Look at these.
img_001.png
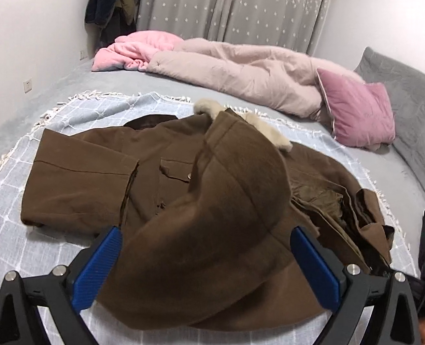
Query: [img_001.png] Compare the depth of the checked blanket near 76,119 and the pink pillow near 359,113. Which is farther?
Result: pink pillow
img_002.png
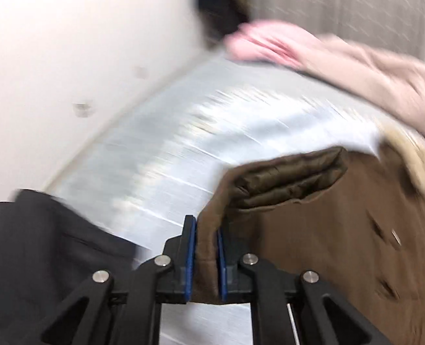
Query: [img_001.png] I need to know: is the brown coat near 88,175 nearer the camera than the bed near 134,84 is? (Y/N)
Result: Y
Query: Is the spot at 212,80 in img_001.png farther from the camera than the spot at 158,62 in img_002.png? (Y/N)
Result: N
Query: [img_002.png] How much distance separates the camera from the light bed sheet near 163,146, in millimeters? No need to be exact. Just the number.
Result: 372
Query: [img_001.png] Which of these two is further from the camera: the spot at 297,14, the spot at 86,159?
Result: spot at 297,14
